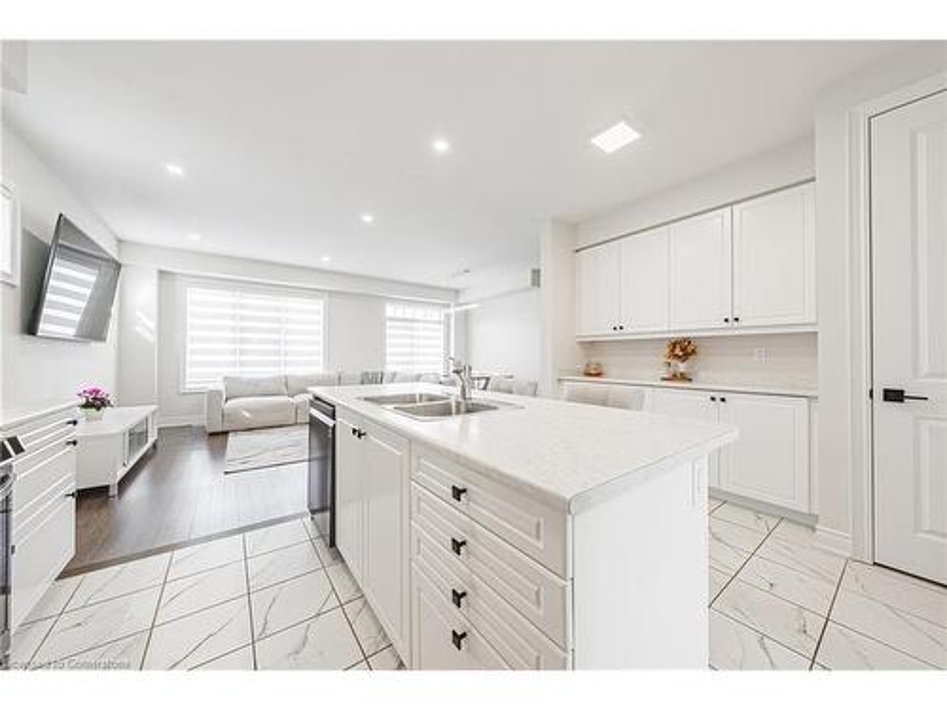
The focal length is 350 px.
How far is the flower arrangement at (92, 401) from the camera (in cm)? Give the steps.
Edge pixels: (78, 403), (112, 403)
Real span ≈ 30.1 cm
Span in pixels = 112 − 78 = 34 px
Distance = focal length × real span / span in pixels = 350 × 30.1 / 34 = 309.9 cm
